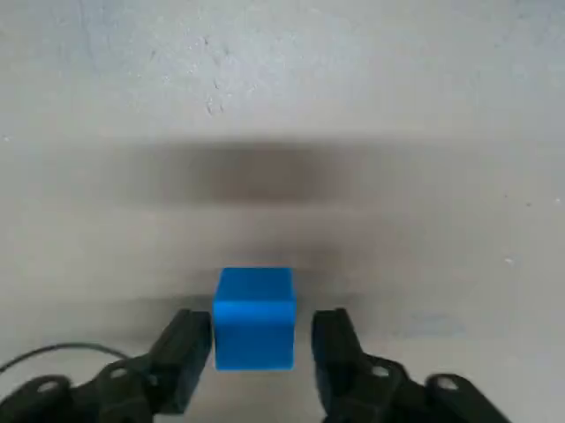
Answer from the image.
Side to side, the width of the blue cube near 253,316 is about 3.4 cm.
